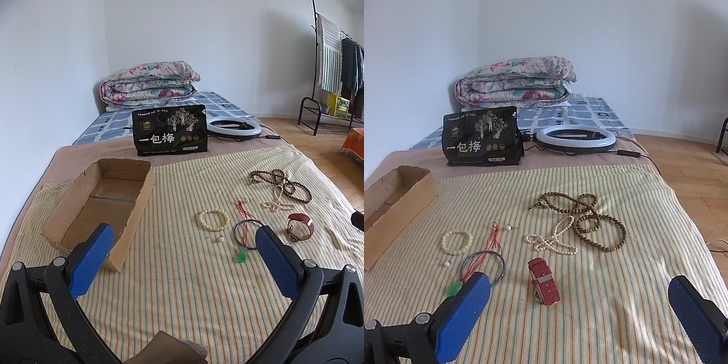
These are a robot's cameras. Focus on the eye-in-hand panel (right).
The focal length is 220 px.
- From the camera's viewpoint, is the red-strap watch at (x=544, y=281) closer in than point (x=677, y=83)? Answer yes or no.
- yes
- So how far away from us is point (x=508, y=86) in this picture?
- The camera is 1.22 m from point (x=508, y=86).
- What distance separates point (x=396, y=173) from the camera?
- The camera is 0.49 m from point (x=396, y=173).
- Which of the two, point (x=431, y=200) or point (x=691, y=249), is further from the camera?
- Probably point (x=431, y=200).
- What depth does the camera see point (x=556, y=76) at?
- Roughly 1.15 m.
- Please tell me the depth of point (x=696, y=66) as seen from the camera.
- Around 1.34 m.
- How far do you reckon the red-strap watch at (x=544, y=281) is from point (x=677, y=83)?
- That's roughly 1.94 m.
